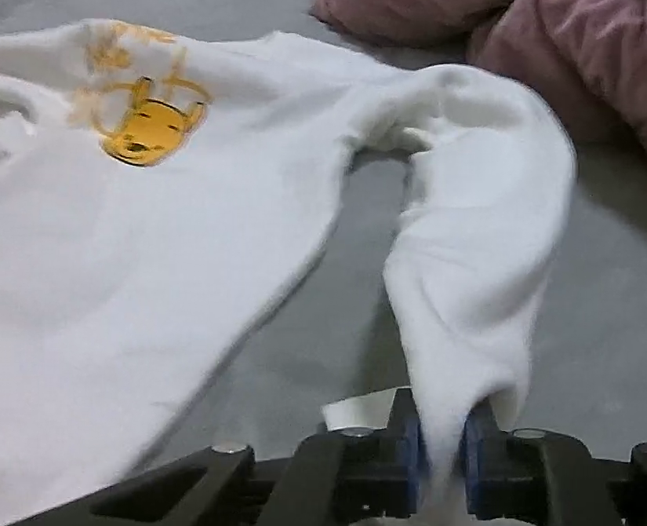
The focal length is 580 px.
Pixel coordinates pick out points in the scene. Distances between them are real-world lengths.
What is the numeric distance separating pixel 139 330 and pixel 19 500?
0.284ft

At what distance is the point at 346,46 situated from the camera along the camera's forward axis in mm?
471

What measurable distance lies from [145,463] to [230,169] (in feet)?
0.56

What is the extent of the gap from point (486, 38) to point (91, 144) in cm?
29.1

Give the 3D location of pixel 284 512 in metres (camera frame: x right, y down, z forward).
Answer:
(-0.006, 0.031, 0.070)

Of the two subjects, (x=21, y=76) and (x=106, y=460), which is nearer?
(x=106, y=460)

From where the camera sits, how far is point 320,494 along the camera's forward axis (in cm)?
7.4

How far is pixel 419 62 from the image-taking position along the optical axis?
45.3 cm

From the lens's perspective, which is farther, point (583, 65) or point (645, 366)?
point (583, 65)

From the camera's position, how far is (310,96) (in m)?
0.33

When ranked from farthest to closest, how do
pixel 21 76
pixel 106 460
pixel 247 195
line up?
pixel 21 76 → pixel 247 195 → pixel 106 460

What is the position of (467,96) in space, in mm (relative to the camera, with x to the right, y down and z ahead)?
(80, -95, 317)

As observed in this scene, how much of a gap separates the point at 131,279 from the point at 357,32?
0.33m

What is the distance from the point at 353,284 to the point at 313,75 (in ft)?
0.47

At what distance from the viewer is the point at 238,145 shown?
1.083 ft

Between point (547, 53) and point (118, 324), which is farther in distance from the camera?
point (547, 53)

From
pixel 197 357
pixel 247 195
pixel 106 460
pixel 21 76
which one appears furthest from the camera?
pixel 21 76

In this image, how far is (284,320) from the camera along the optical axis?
0.804ft

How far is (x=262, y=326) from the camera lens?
0.24 meters

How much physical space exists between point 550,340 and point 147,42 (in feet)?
0.93

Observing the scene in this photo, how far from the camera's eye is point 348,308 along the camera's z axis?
0.828 feet

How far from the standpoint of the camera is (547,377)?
22.7cm

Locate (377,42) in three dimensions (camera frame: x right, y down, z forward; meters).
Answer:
(0.042, -0.190, 0.477)
